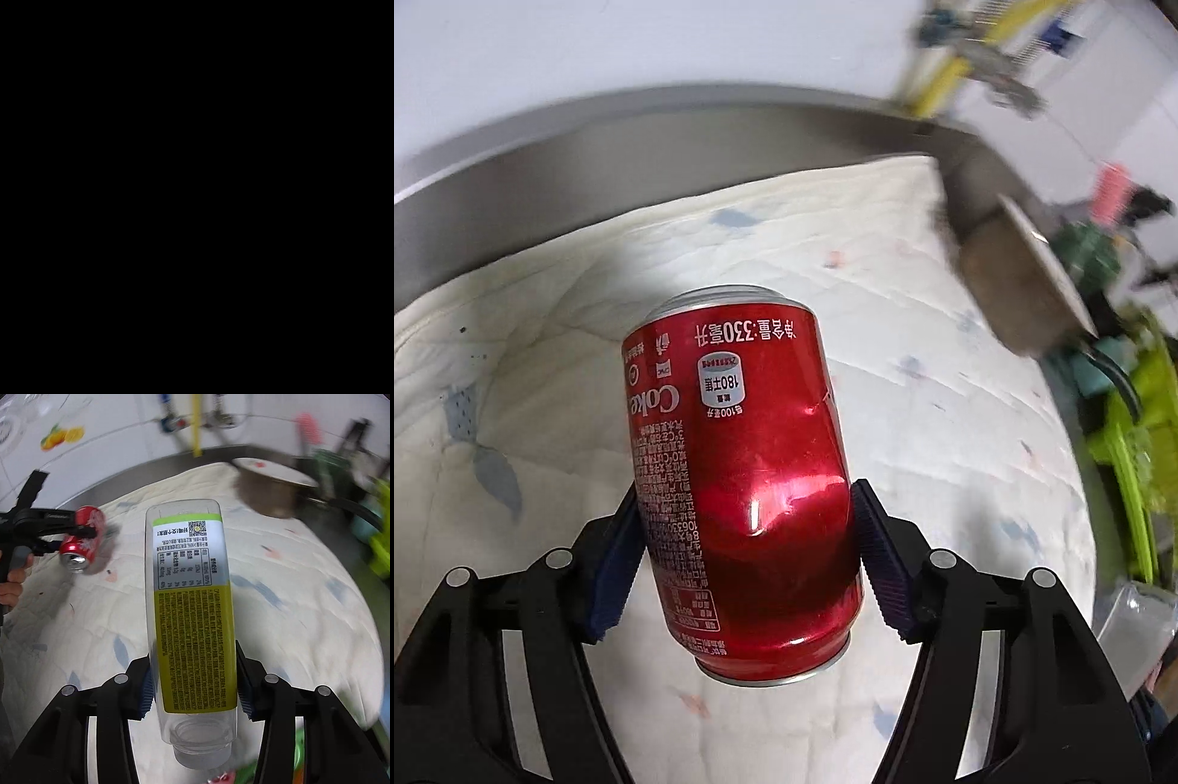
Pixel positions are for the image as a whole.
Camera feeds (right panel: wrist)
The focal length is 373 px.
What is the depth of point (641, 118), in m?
0.112
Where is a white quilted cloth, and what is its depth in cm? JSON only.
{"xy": [447, 435], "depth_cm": 13.5}
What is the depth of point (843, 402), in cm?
22.5
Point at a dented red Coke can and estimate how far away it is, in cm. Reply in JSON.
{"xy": [743, 477], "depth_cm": 8.5}
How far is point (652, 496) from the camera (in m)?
0.091
